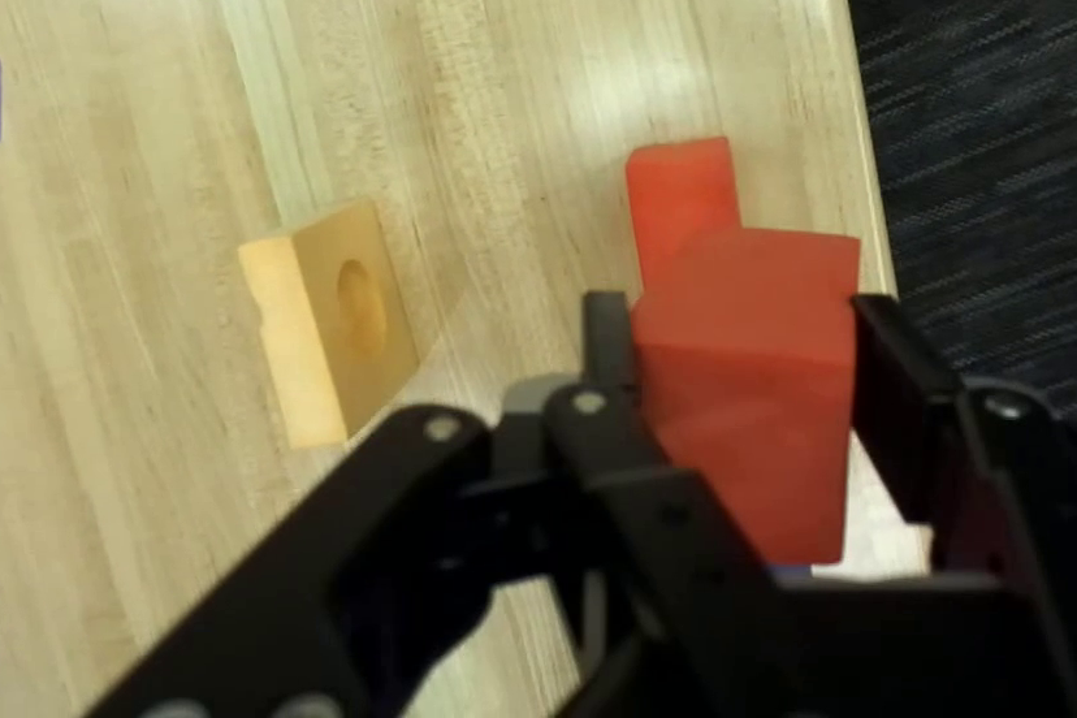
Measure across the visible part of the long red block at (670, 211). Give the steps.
Actual span: about 3.7 cm
Edges: (632, 218), (737, 201)
Span in pixels = sqrt((737 - 632)^2 + (218 - 201)^2) = 106 px
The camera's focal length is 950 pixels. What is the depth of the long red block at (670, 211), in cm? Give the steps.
Distance = focal length * actual span / span in pixels = 950 * 3.7 / 106 = 33.2 cm
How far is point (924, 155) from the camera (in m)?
1.313
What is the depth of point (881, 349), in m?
0.149
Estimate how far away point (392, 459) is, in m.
0.110
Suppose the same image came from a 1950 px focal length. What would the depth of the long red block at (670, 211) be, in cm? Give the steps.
Distance = focal length * actual span / span in pixels = 1950 * 3.7 / 106 = 68.1 cm
